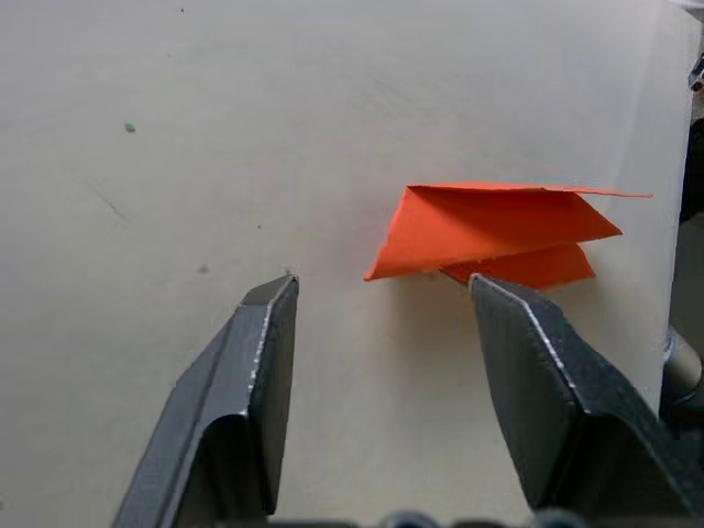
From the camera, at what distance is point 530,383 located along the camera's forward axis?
0.070 metres

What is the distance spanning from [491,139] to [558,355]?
0.202 metres

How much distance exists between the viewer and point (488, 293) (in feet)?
0.299

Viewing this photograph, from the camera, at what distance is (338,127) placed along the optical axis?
0.203 m

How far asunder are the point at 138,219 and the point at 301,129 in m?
0.085

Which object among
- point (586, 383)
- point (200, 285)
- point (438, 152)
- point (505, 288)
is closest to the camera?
point (586, 383)

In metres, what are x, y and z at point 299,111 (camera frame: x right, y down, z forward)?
(-0.024, -0.069, 0.198)

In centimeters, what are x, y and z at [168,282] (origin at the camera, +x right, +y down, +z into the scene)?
(-5.6, 0.6, 13.1)

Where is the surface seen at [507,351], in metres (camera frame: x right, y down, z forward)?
(0.029, 0.016, 0.080)

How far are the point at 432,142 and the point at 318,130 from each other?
0.063 meters

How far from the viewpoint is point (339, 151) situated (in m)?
0.195

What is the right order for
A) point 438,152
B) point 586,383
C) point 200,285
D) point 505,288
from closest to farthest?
point 586,383, point 505,288, point 200,285, point 438,152

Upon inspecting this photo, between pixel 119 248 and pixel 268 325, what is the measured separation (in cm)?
8.3

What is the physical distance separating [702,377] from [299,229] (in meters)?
0.449

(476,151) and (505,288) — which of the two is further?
(476,151)

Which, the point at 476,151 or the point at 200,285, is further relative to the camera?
the point at 476,151

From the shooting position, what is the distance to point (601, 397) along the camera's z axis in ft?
0.197

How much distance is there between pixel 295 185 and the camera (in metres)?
0.175

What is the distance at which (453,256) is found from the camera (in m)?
0.140

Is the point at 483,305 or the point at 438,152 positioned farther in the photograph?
the point at 438,152

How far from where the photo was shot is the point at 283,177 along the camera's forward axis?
174 millimetres

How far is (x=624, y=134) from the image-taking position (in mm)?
299
